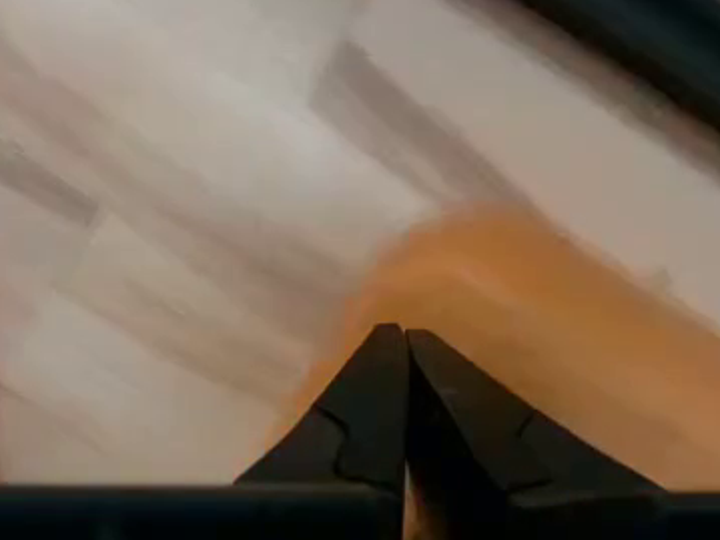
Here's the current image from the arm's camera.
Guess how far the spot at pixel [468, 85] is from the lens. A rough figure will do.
Approx. 16 cm.
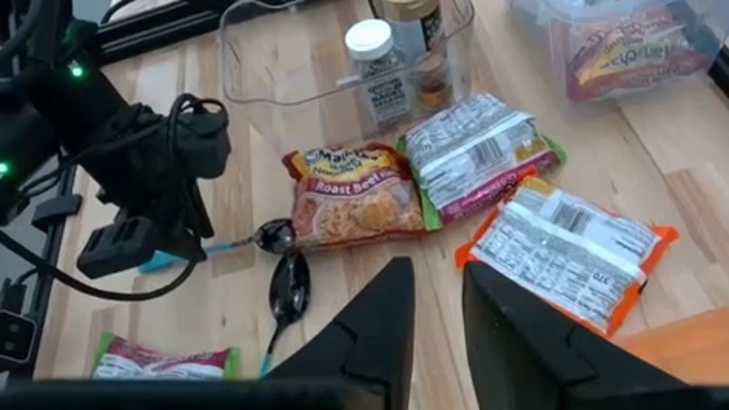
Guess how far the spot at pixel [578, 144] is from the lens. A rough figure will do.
Approx. 48 cm.
